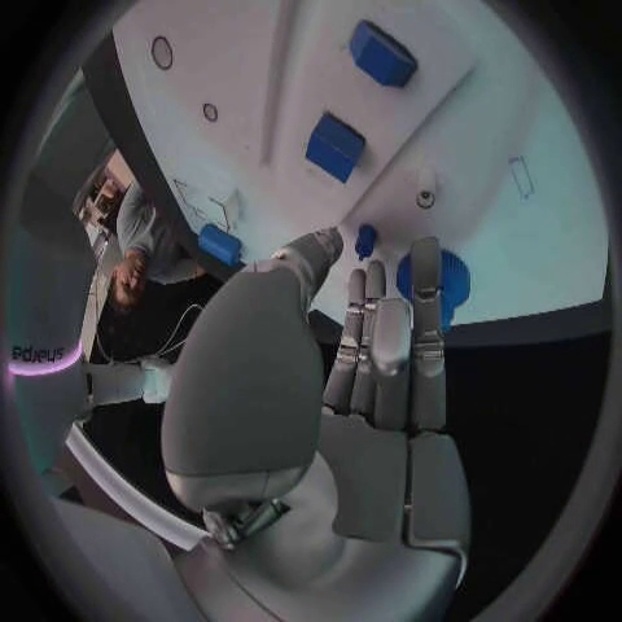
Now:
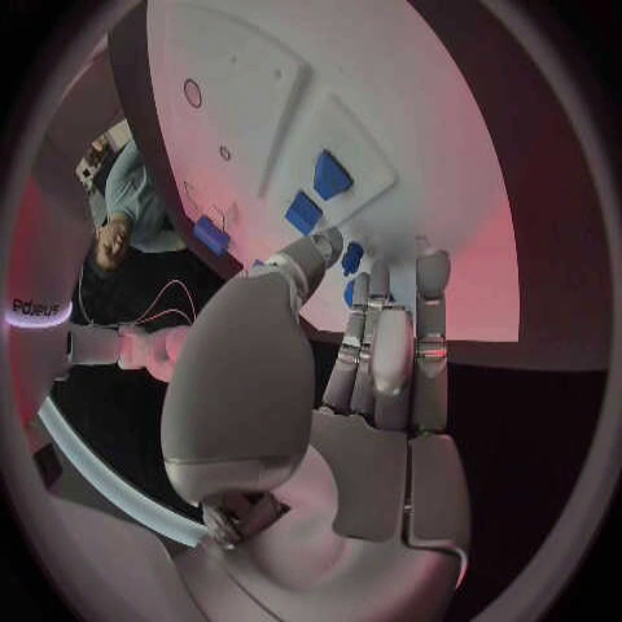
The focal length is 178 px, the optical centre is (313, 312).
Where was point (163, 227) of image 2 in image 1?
[180, 257]
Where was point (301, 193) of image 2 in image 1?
[327, 116]
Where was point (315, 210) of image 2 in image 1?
[353, 138]
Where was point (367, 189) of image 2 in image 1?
[436, 79]
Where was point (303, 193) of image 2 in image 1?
[331, 115]
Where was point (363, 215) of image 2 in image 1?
[429, 136]
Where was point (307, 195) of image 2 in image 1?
[337, 116]
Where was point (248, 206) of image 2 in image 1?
[252, 185]
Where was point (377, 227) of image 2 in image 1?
[451, 153]
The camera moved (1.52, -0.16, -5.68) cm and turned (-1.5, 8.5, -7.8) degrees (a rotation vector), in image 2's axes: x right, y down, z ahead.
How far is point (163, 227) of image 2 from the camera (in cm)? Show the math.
Same point in image 1: (180, 257)
Lens distortion: too large to triangulate
Estimated depth ≈ 83.4 cm
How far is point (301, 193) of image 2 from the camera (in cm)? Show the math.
Same point in image 1: (327, 116)
Lens distortion: too large to triangulate
Estimated depth ≈ 11.6 cm
